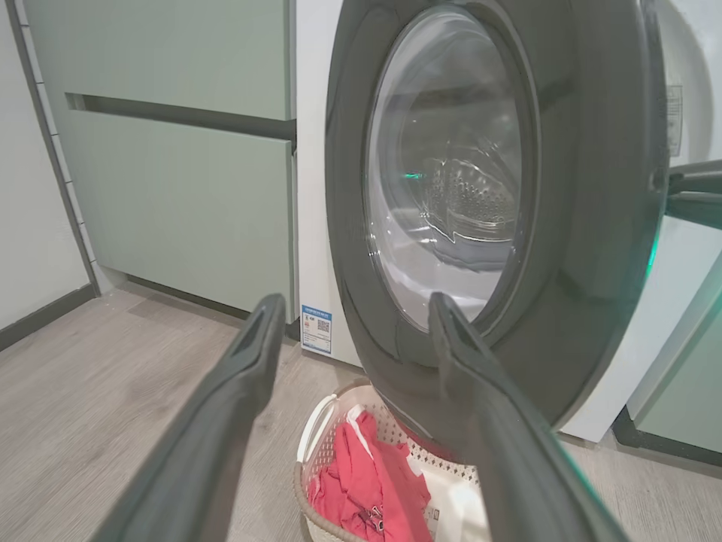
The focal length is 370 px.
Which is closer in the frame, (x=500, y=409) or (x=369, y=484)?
(x=500, y=409)

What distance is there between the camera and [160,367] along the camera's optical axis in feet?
2.63

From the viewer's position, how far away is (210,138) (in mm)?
638

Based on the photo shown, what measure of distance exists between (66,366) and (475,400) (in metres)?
0.99

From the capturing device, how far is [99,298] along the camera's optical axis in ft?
3.28

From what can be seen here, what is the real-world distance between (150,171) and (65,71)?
23.9cm

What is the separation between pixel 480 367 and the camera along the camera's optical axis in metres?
0.08

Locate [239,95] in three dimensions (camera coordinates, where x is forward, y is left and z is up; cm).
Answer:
(57.4, 19.1, 27.6)

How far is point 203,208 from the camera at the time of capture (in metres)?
0.73

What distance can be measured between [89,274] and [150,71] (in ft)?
2.02

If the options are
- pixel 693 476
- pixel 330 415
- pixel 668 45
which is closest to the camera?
pixel 668 45

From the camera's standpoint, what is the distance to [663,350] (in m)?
0.56

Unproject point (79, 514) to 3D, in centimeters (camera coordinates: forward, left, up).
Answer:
(54.4, 41.8, -36.2)

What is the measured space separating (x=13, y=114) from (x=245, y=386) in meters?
0.97

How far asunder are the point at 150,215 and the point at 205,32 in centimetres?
41.3

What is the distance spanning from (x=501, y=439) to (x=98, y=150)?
0.94 meters

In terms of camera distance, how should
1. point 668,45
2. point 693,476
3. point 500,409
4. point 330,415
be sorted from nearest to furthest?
1. point 500,409
2. point 668,45
3. point 330,415
4. point 693,476

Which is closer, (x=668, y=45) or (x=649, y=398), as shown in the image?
(x=668, y=45)

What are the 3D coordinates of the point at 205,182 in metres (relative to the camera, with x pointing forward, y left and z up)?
(0.693, 0.290, 0.165)

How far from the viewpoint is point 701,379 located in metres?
0.53

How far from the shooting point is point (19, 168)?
743 mm

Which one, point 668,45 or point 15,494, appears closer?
point 668,45

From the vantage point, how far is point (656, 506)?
0.59 metres
